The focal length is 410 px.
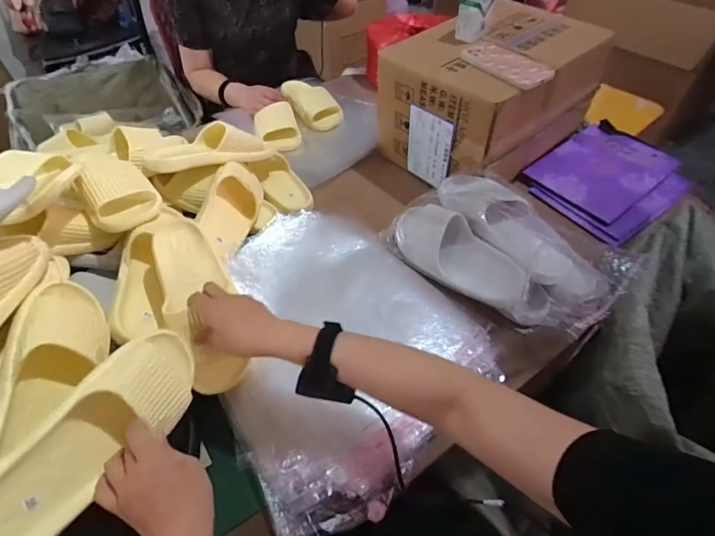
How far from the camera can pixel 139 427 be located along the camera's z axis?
1.303ft

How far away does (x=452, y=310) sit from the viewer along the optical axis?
0.653 m

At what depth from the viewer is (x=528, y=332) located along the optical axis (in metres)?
0.648

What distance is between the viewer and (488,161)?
2.395 ft

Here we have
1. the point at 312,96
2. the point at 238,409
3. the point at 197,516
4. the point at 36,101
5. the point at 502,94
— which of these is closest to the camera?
the point at 197,516

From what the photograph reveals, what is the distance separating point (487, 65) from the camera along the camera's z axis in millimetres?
696

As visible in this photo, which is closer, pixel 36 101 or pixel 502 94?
pixel 502 94

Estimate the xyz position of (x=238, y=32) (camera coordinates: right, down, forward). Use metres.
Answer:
(-0.300, -0.595, 1.047)

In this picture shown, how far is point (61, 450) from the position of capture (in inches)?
15.70

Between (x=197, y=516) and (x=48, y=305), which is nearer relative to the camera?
(x=197, y=516)

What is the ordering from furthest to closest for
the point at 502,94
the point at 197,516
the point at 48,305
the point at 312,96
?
the point at 312,96 → the point at 502,94 → the point at 48,305 → the point at 197,516

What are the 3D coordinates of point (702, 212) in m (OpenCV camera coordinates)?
(0.562, -0.090, 0.675)

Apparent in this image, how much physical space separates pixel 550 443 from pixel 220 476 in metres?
0.402

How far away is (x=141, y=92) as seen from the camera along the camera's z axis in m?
1.214

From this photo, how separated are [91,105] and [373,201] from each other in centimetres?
90.6

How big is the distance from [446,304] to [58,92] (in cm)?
118.7

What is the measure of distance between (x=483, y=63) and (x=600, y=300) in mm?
436

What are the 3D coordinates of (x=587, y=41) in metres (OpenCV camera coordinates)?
(0.398, -0.392, 0.718)

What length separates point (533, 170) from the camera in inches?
33.26

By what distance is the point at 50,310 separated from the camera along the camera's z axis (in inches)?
18.96

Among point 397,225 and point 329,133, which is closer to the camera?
point 397,225

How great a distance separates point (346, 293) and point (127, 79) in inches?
40.03

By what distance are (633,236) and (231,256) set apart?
0.690m
